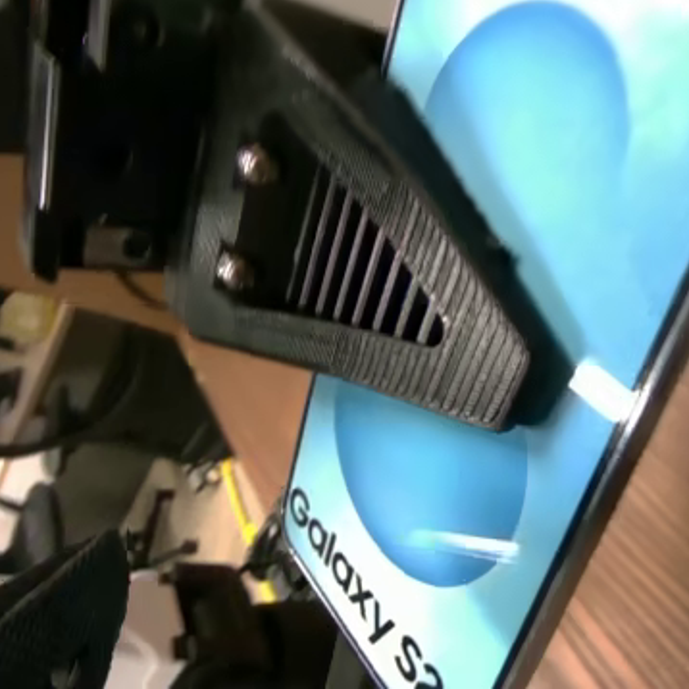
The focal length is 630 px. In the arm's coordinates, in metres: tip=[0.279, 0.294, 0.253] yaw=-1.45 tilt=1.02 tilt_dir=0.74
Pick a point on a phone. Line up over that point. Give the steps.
Phone: pixel (612, 108)
Going straight down, the gripper lands at: (461, 570)
Offset right in the picture ≈ 0.044 m
Offset up in the picture ≈ 0.052 m
Picture right, in the arm's axes = (cos(yaw), sin(yaw)) = (cos(-1.45), sin(-1.45)) = (0.121, -0.993)
Picture up, in the arm's axes = (-sin(yaw), cos(yaw)) = (0.993, 0.121)
Move = offset right · picture right + offset up · picture up = 0.044 · (0.121, -0.993) + 0.052 · (0.993, 0.121) = (0.057, -0.037) m
New position = tip + move = (0.279, 0.294) + (0.057, -0.037) = (0.336, 0.257) m
Distance to move = √(0.057² + (-0.037)²) = 0.068 m
Lined up before the move (within 0.02 m)? 0.068 ≥ 0.02, so no
